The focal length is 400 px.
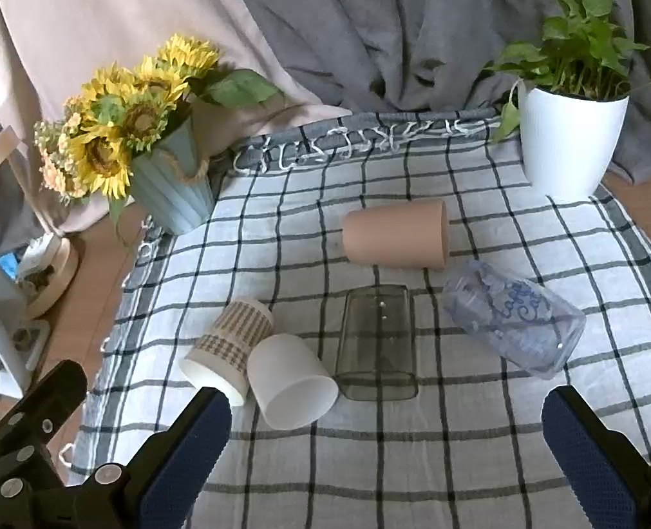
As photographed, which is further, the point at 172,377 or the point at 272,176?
the point at 272,176

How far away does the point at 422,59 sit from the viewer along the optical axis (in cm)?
49.3

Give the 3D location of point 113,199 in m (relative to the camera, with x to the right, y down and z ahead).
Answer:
(-0.271, -0.082, 0.447)

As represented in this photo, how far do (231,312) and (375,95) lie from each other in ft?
1.30

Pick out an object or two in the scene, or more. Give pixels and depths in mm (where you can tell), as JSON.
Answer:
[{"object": "white plant pot", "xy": [570, 145], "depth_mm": 380}, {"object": "clear printed cup", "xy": [512, 325]}, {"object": "pink cup", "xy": [396, 240], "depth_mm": 400}, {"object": "sunflower pot", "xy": [174, 187], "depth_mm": 531}, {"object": "white cup", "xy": [290, 381], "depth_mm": 304}, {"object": "checked cloth", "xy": [380, 493], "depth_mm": 283}]

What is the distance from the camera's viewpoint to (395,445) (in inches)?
12.13

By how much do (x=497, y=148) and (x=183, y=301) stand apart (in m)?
0.50

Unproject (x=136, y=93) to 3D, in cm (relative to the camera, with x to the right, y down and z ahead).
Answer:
(-23.4, -20.2, 40.8)

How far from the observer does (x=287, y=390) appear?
0.30 metres

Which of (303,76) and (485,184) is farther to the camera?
(303,76)

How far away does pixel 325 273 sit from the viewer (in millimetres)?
462

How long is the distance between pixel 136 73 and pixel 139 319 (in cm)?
32.9

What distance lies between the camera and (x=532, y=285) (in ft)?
0.99

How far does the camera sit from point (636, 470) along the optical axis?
5.5 centimetres

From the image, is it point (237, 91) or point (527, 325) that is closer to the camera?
point (527, 325)

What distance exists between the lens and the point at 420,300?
40.3 cm

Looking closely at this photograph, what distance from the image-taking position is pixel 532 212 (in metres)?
0.44

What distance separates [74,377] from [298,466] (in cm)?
23.5
